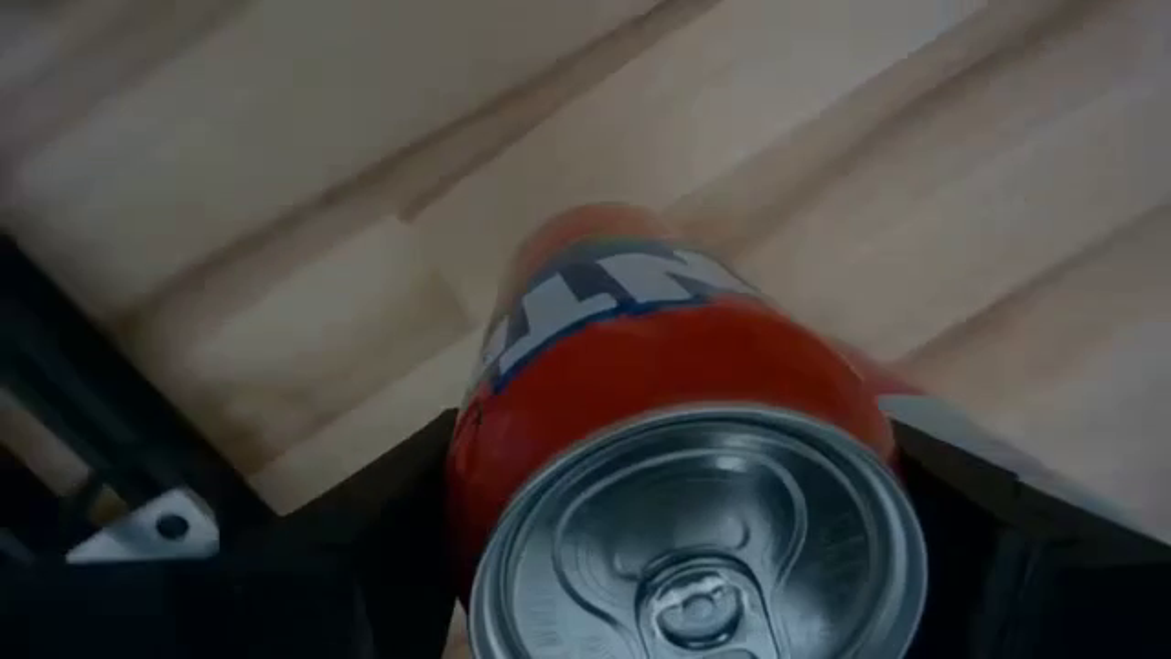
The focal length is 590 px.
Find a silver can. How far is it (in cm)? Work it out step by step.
Position in the image: (714, 537)
Endpoints: (494, 532), (919, 532)
Size in the image = 919 - 494 = 425 px
Physical size ≈ 5.1 cm
Distance from the camera = focal length * physical size / size in the image = 590 * 5.1 / 425 = 7.1 cm
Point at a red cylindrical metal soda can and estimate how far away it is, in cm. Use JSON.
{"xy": [672, 482], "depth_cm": 6.8}
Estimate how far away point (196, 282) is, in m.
0.191
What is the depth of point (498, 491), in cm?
6.9
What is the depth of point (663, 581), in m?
0.070
